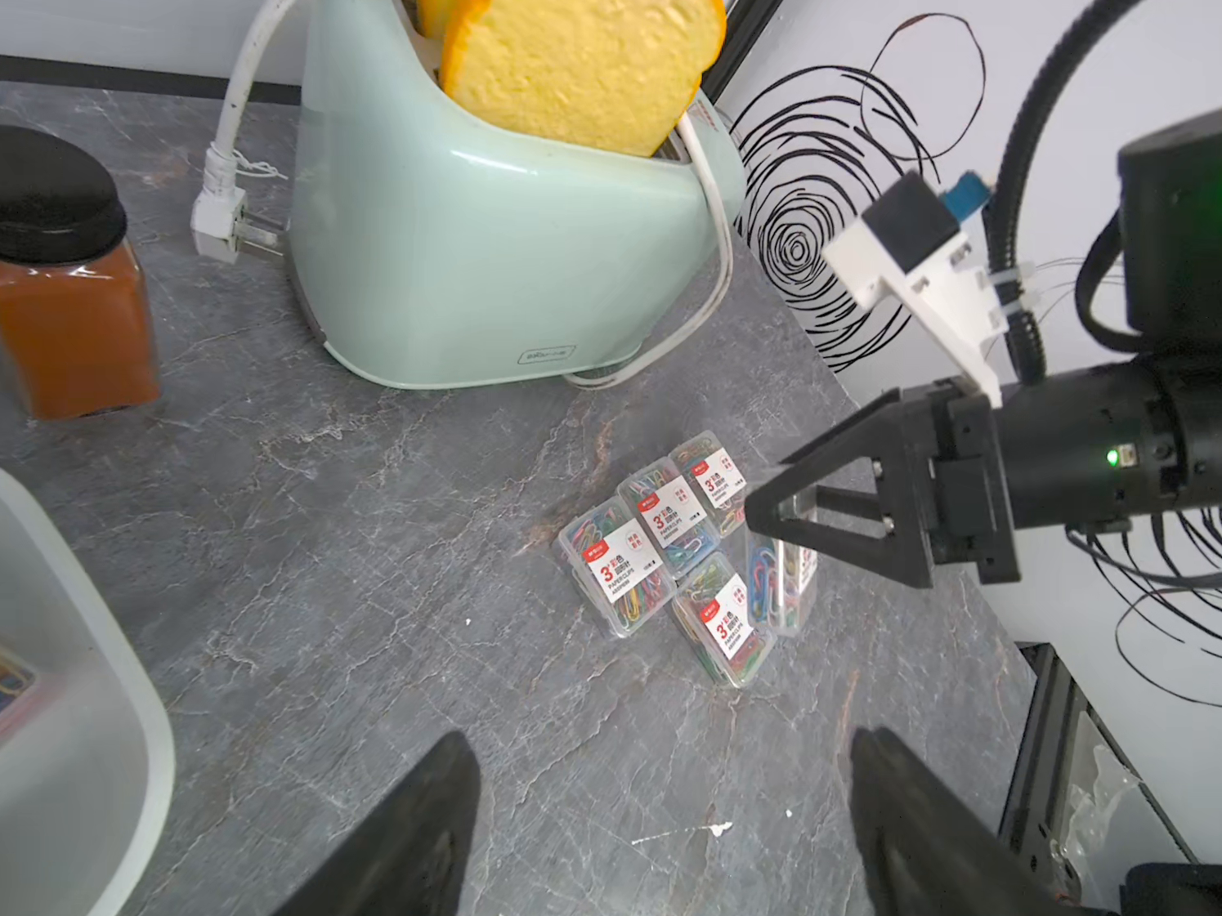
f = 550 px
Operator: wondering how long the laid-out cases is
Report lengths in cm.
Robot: 7.2 cm
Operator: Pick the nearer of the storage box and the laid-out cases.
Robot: the storage box
